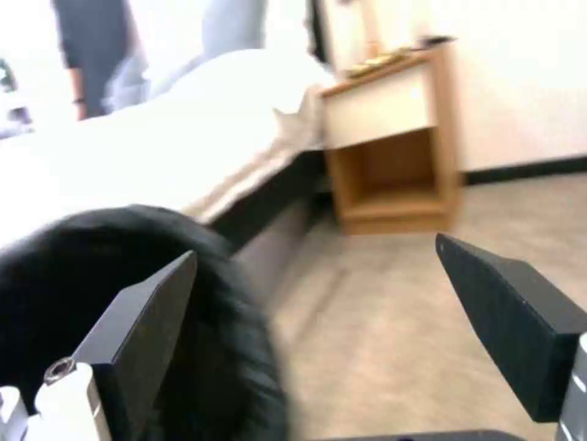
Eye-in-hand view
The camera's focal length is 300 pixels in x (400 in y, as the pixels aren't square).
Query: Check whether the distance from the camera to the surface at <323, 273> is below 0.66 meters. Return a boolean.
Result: False
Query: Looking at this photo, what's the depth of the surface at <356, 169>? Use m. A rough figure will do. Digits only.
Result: 1.28
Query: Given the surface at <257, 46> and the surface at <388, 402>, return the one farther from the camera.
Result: surface at <257, 46>
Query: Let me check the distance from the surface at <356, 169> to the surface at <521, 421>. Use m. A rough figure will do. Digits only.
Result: 0.91
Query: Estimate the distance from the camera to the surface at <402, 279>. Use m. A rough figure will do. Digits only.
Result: 0.87
